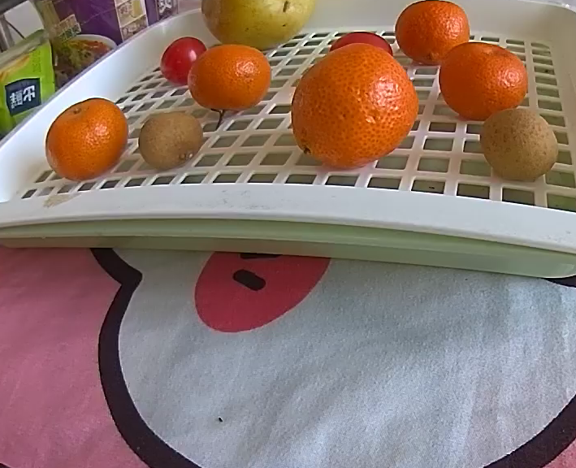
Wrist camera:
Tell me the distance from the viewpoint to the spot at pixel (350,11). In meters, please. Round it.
0.32 meters
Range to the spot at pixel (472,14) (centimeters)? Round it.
29 centimeters
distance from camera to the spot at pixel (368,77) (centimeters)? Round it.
16 centimeters
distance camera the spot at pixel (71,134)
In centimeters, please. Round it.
21 centimeters
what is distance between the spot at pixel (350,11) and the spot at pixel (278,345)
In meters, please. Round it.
0.26 meters
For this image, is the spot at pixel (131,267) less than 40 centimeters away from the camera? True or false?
true
